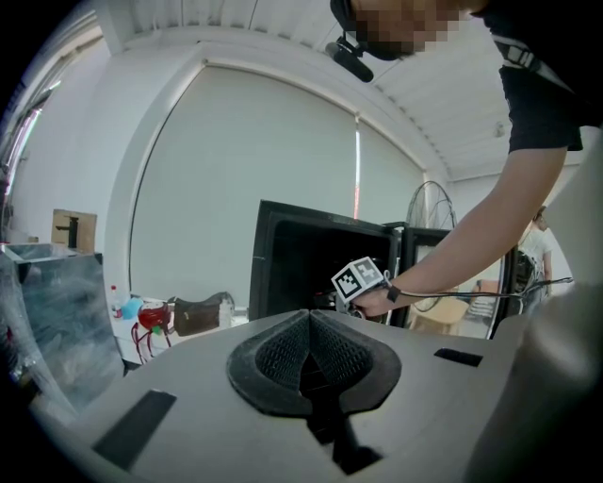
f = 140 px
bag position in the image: (198, 312)
